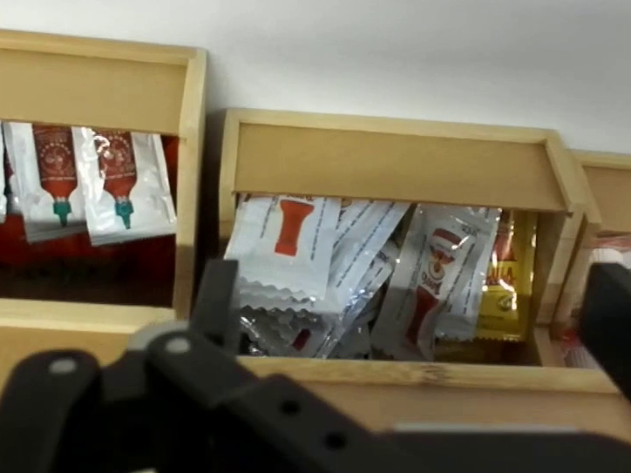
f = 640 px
breadth of the yellow packet at pixel [504, 307] ... 2.3 cm.
the yellow packet at pixel [504, 307] real-world length ... 6.5 cm.
the yellow packet at pixel [504, 307] depth estimate ... 31.9 cm.
